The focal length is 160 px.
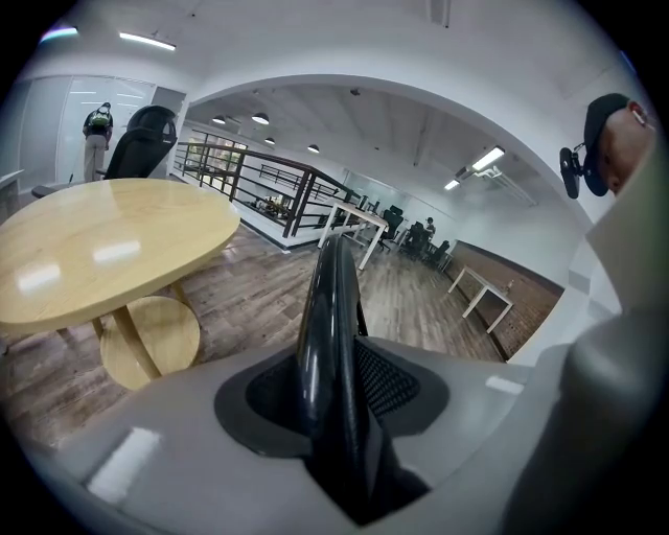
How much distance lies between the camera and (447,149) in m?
3.170

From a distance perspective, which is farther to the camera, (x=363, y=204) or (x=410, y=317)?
(x=363, y=204)

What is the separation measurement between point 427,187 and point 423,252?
231.0 centimetres

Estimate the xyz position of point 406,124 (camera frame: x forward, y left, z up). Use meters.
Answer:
(3.185, -2.068, 3.737)

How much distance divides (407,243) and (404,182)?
7.401ft

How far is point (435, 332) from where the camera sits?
1533 mm

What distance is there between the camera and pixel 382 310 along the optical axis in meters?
1.535

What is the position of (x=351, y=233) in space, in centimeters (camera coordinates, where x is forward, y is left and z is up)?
(405.4, -58.2, 77.3)

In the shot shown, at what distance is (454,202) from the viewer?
4457 millimetres

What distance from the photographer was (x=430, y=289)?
109.36 inches

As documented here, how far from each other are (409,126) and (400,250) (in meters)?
3.762

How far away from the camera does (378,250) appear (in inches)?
151.64

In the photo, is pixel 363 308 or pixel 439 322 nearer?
pixel 363 308

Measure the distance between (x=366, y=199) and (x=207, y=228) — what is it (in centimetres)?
216.2

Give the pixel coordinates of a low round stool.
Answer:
(153, 340)

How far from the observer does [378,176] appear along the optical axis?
16.960ft

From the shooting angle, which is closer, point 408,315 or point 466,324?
point 408,315

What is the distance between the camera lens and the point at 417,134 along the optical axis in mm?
3324
